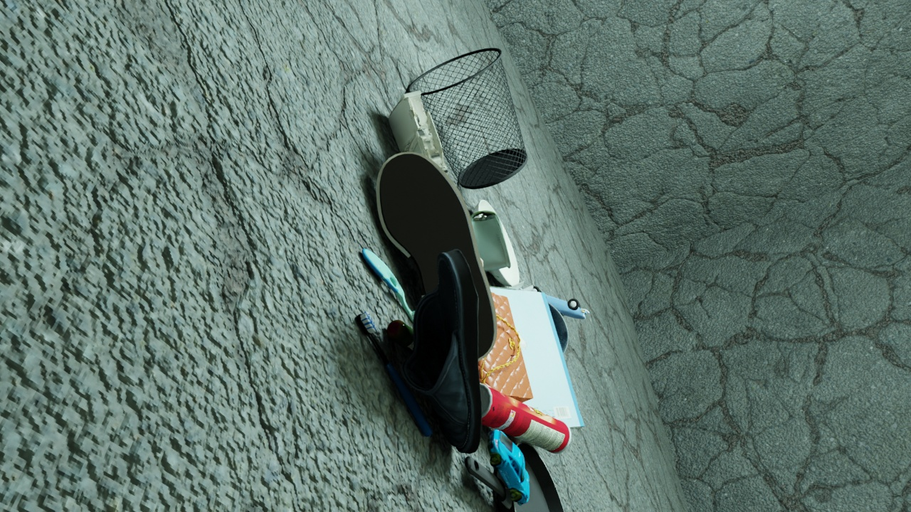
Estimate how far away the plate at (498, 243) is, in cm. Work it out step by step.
Edges: (482, 199), (507, 287)
True size across the view ~ 17.8 cm
Size in the image = sqrt((507 - 482)**2 + (287 - 199)**2) = 91 px
Focal length ~ 650 px
Depth = focal length * true size / size in the image = 650 * 17.8 / 91 = 127.1 cm
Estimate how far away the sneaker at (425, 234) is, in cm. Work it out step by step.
Edges: (379, 168), (495, 337)
True size across the view ~ 28.5 cm
Size in the image = sqrt((495 - 379)**2 + (337 - 168)**2) = 205 px
Depth = focal length * true size / size in the image = 650 * 28.5 / 205 = 90.4 cm
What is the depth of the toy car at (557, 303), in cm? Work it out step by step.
Edges: (532, 287), (589, 313)
True size across the view ~ 13.1 cm
Size in the image = sqrt((589 - 532)**2 + (313 - 287)**2) = 63 px
Depth = focal length * true size / size in the image = 650 * 13.1 / 63 = 135.2 cm
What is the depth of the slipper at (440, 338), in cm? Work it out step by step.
Edges: (454, 249), (460, 452)
True size across the view ~ 23.0 cm
Size in the image = sqrt((460 - 454)**2 + (452 - 249)**2) = 203 px
Depth = focal length * true size / size in the image = 650 * 23.0 / 203 = 73.6 cm
